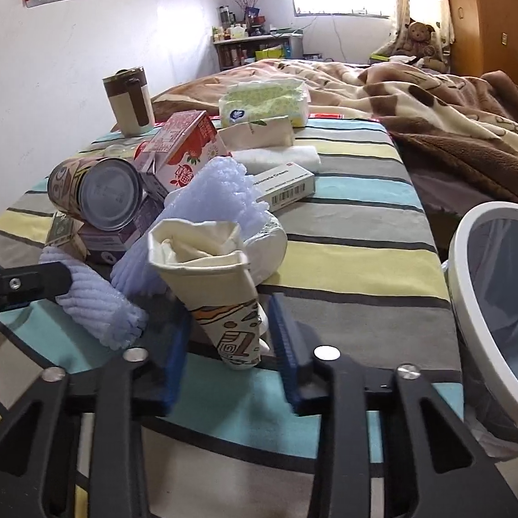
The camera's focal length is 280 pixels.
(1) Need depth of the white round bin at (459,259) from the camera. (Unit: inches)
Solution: It's 5.7 inches away.
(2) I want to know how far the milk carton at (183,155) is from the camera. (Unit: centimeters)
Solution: That's 19.8 centimeters.
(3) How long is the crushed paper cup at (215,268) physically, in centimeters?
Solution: It's 6.0 centimeters long.
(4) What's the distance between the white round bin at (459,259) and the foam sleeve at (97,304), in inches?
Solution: Around 9.4 inches, point to point.
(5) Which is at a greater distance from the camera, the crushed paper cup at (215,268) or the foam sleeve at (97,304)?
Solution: The farther one is the foam sleeve.
